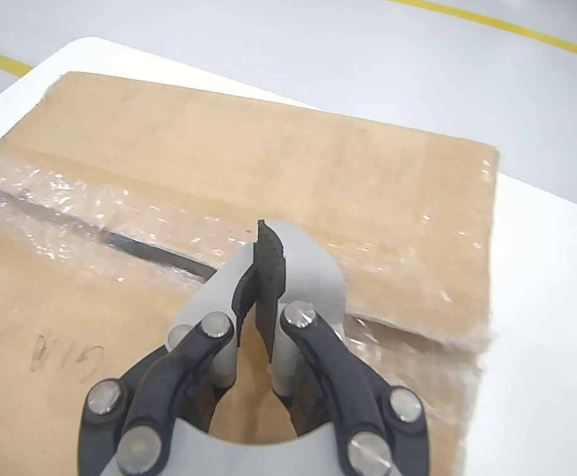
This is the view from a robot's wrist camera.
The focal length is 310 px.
Distance of the box at [247, 163] from camera < 30 cm?

yes

Can you tell me whether point [569, 402] or the pen scribble at [63, 358] is closer to the camera?

the pen scribble at [63, 358]

What's the straight distance from point [569, 402] over to the box at [247, 163]?

around 32.9 cm

Compare the depth of point [57, 329] and point [281, 437]; which is closer to the camera?

point [281, 437]

Distance from camera: which is greater, point [190, 190] or point [219, 360]?

point [190, 190]

What's the z-distance of point [165, 127] from the camera?

around 19.1 cm

What's the straight distance from point [190, 190] over to the pen scribble at [63, 358]?

around 10.2 cm

